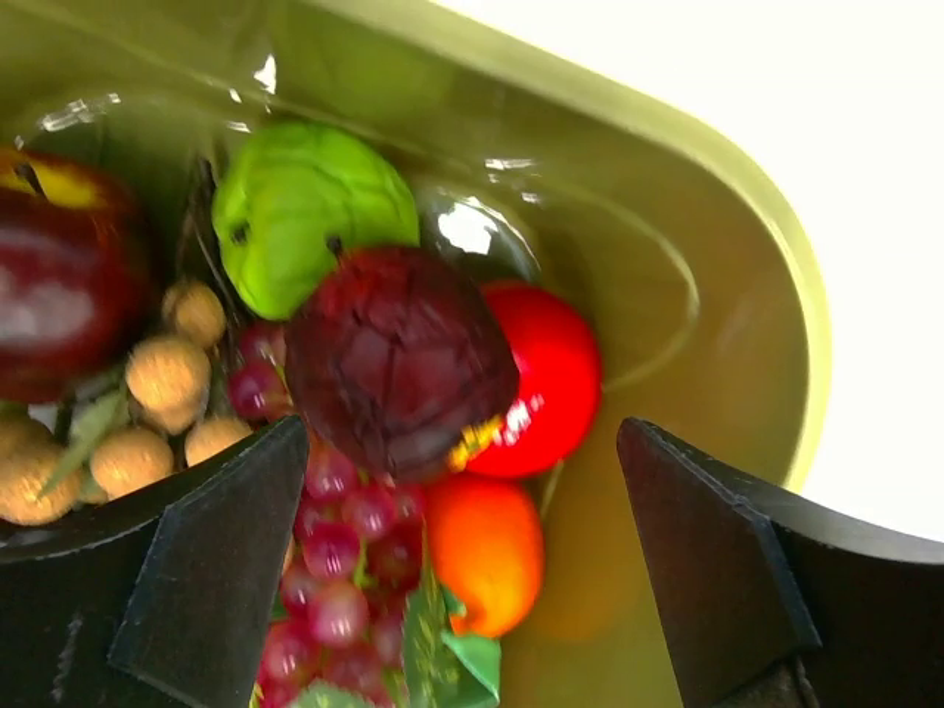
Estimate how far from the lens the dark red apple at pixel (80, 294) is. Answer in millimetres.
170
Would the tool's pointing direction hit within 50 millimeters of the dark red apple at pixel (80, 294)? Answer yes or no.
no
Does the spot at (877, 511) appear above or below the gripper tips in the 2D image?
below
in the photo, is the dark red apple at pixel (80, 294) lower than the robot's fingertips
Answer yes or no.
no
